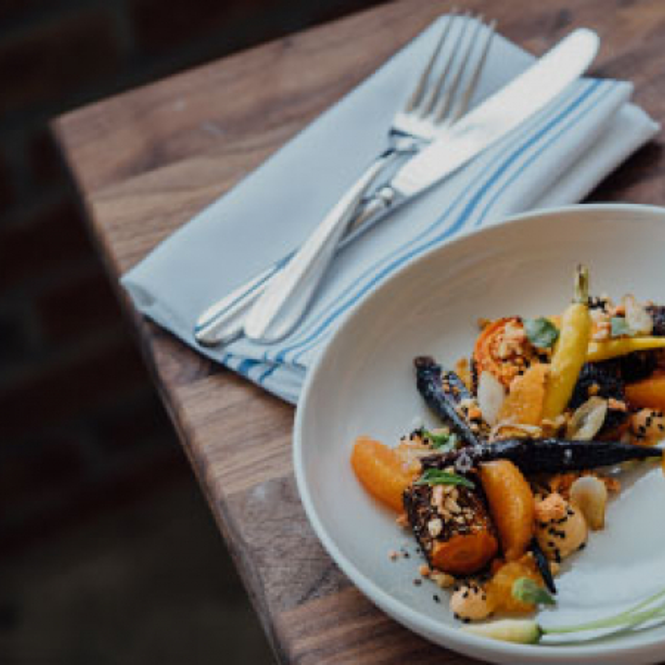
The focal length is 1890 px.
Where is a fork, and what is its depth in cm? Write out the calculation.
Pixel: (401, 142)
Endpoints: (217, 343), (492, 21)
Span in the image = √((492 - 217)² + (343 - 21)²) = 423 px
Physical span ≈ 18.1 cm
Distance from the camera = focal length · physical span / span in the image = 1890 · 18.1 / 423 = 80.9 cm
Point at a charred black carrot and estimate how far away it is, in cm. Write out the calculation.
Pixel: (544, 454)
Endpoints: (423, 460), (659, 451)
Span in the image = √((659 - 423)² + (460 - 451)²) = 236 px
Physical span ≈ 8.2 cm
Distance from the camera = focal length · physical span / span in the image = 1890 · 8.2 / 236 = 65.7 cm
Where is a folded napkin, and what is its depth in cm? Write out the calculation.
Pixel: (393, 240)
Endpoints: (141, 311), (628, 89)
Span in the image = √((628 - 141)² + (311 - 89)²) = 535 px
Physical span ≈ 22.4 cm
Distance from the camera = focal length · physical span / span in the image = 1890 · 22.4 / 535 = 79.1 cm
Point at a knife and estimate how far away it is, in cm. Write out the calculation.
Pixel: (415, 176)
Endpoints: (206, 345), (596, 37)
Span in the image = √((596 - 206)² + (345 - 37)²) = 497 px
Physical span ≈ 20.6 cm
Distance from the camera = focal length · physical span / span in the image = 1890 · 20.6 / 497 = 78.3 cm
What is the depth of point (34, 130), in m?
1.08
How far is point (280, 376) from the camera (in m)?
0.73
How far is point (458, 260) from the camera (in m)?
0.73
